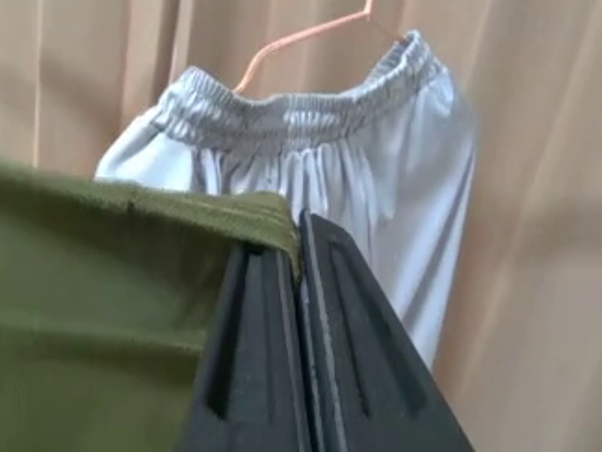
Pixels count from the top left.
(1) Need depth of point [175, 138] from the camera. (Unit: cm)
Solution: I'd say 41.1 cm.
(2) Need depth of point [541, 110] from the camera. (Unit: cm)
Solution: I'd say 69.8 cm.
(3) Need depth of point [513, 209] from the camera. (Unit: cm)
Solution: I'd say 73.8 cm.
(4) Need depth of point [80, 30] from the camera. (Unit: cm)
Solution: I'd say 75.6 cm.
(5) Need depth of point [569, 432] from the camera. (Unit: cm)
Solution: I'd say 80.9 cm.
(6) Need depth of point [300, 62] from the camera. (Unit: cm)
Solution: I'd say 72.8 cm.
